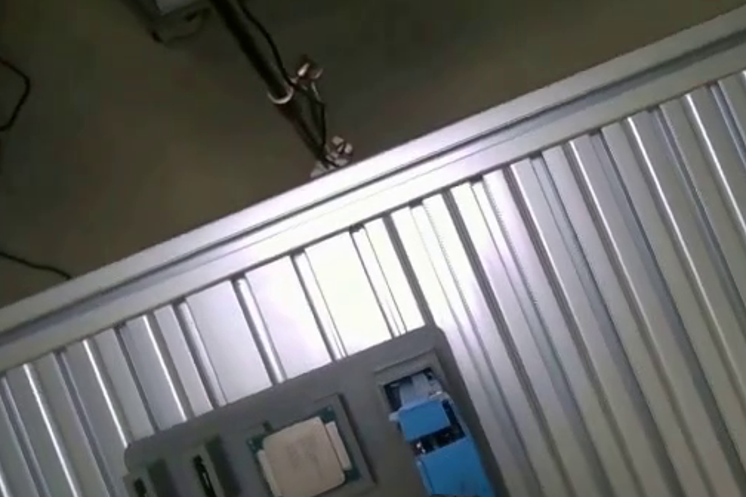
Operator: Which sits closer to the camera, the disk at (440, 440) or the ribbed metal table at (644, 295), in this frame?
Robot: The disk is nearer the lens.
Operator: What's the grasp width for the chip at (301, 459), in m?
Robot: That'd be about 0.05 m.
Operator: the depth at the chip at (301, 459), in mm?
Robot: It's 329 mm away.
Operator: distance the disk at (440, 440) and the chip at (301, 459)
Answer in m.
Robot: Estimated: 0.16 m.
